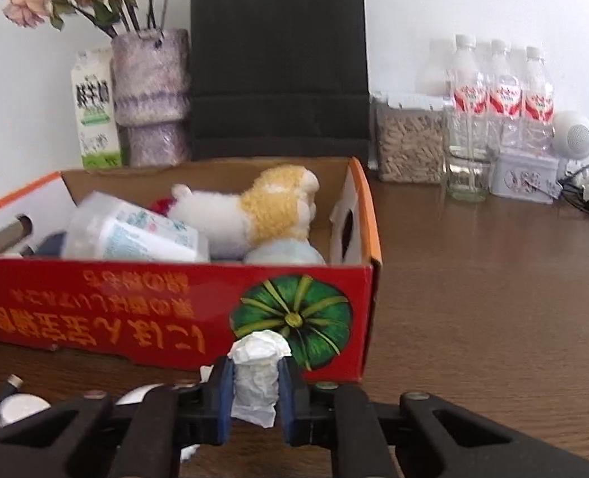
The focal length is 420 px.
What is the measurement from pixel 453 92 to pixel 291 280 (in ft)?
1.726

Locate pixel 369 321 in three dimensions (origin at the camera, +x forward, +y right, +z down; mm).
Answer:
(201, 37, 40)

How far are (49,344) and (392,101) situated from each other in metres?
0.499

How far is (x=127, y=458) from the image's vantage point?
59 mm

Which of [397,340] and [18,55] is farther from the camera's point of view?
[18,55]

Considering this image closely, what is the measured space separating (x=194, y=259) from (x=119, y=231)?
0.154 ft

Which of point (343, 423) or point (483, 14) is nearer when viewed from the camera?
point (343, 423)

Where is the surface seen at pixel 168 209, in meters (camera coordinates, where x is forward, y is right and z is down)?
(0.357, -0.111, -0.027)

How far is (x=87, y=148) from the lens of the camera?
64.9 centimetres

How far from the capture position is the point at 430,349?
244 millimetres

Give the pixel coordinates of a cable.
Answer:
(5, 391)

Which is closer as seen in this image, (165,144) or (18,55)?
(165,144)

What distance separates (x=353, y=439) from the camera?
0.071m

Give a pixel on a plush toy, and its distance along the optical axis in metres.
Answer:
(254, 210), 0.320 metres

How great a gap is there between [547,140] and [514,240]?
0.305 metres

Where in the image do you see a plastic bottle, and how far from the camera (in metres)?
(136,235), 0.226 metres

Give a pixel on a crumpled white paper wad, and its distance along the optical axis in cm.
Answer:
[257,384], 13.0 cm

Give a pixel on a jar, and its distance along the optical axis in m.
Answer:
(408, 143), 0.569 m

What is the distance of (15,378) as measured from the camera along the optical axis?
0.196 metres

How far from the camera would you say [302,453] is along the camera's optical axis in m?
0.174

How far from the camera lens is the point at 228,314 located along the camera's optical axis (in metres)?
0.203

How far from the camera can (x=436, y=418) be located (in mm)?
79
